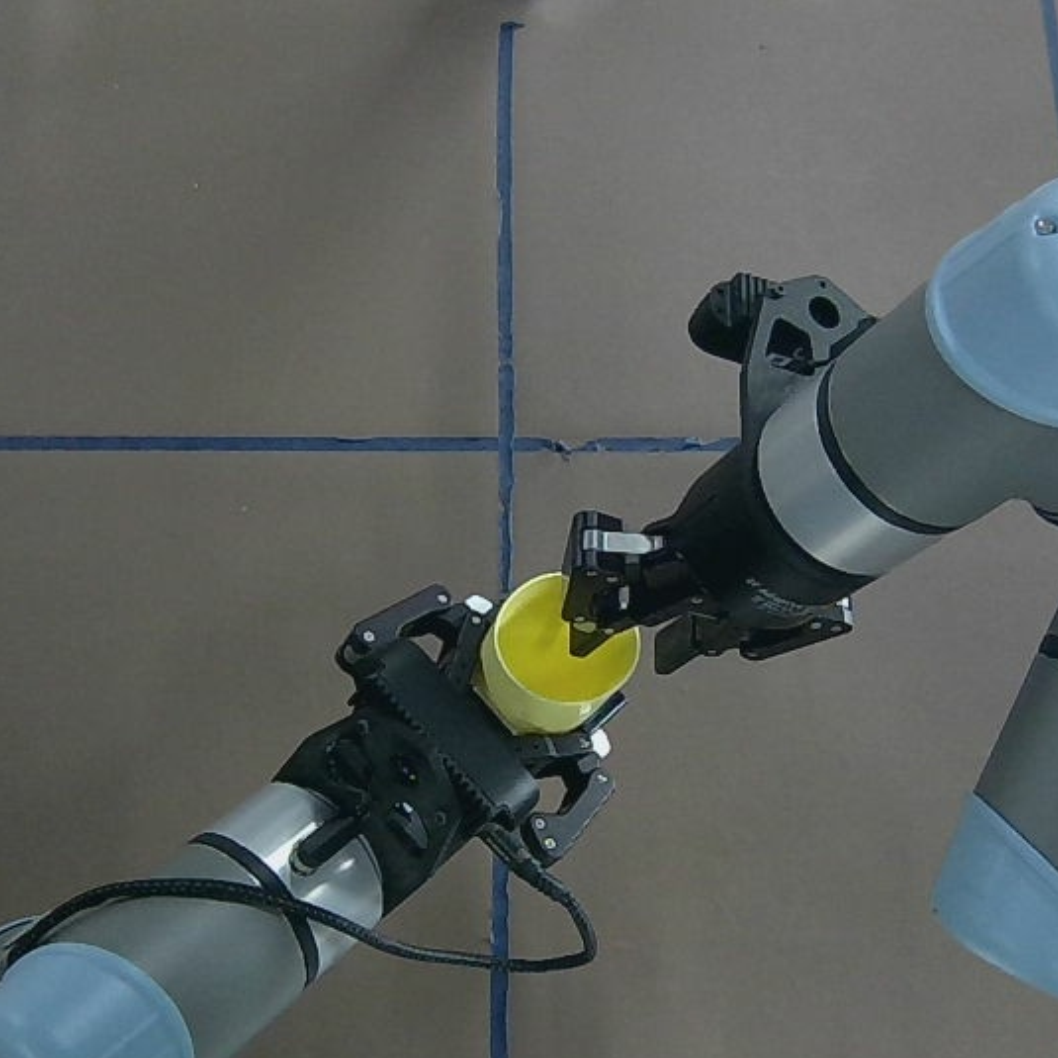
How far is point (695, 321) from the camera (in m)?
0.58
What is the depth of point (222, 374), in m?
0.91
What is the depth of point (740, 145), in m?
0.98
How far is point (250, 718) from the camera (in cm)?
82.9
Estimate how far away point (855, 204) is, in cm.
97.0
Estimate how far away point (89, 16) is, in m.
1.02
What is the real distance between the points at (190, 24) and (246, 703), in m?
0.53
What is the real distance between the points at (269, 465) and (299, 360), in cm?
8.2
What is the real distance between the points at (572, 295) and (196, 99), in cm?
31.1
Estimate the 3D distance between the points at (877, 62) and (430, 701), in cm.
71.2
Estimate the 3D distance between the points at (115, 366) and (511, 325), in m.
0.27
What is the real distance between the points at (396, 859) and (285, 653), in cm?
31.6
